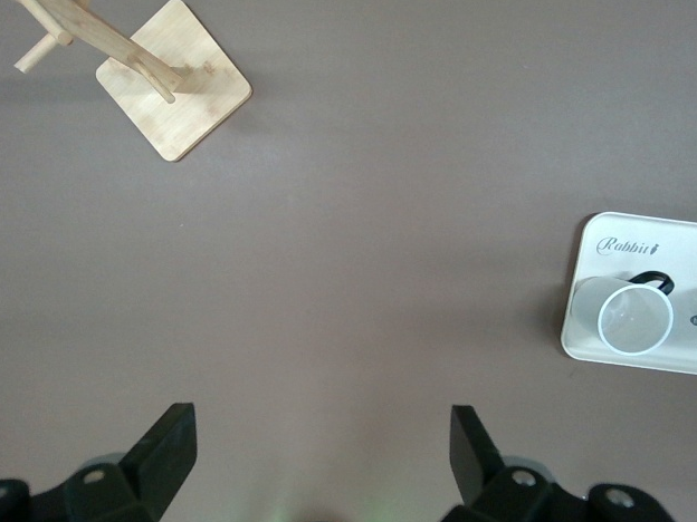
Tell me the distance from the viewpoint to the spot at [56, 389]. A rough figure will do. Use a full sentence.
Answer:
Seen from the camera, the spot at [56, 389] lies at a depth of 27 inches.
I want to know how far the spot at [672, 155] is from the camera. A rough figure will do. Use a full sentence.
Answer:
Along the camera's viewing axis, the spot at [672, 155] is 24 inches out.
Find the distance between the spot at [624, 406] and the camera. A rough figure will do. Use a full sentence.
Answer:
From the look of it, the spot at [624, 406] is 26 inches from the camera.
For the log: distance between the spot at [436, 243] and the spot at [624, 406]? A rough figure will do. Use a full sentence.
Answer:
Measured point to point, the spot at [436, 243] and the spot at [624, 406] are 15 inches apart.
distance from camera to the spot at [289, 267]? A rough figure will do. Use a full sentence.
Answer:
The distance from the camera to the spot at [289, 267] is 25 inches.
